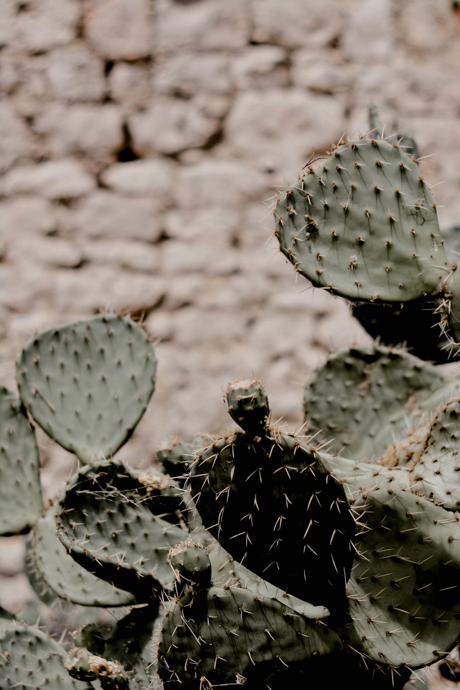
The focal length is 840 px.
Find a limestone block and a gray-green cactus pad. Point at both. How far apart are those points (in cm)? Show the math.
Limestone block: at (283, 127), depth ≈ 230.3 cm
Gray-green cactus pad: at (364, 225), depth ≈ 98.9 cm
Gap in the image plane ≈ 45.9 cm
Depth gap = 230.3 - 98.9 = 131.4 cm
Distance = √(gap in the image plane² + depth gap²) = √(45.9² + 131.4²) = 139.2 cm
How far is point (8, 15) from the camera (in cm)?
229.1
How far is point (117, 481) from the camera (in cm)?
103.2
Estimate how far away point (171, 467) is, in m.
1.098
